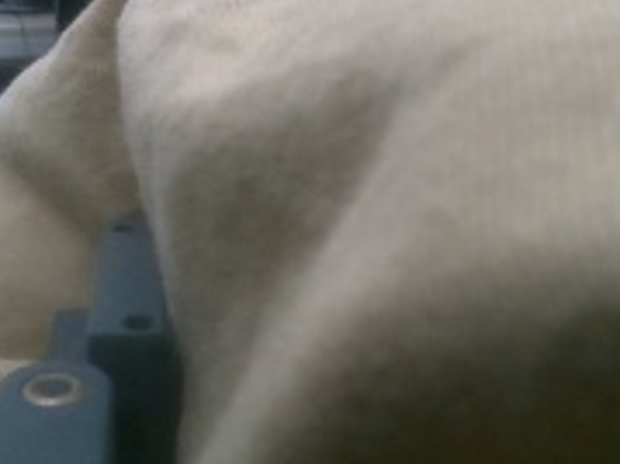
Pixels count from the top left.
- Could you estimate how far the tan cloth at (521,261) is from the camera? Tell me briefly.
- Maybe 58 millimeters.
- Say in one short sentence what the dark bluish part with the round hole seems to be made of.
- It seems to be made of hard plastic or painted metal.
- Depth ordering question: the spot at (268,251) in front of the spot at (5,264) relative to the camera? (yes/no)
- yes
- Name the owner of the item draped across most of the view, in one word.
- Unknown
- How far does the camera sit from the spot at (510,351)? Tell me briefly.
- Looks like 58 millimeters.
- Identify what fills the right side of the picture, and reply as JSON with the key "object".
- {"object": "beige cloth"}
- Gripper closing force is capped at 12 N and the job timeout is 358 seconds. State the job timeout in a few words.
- 358 seconds
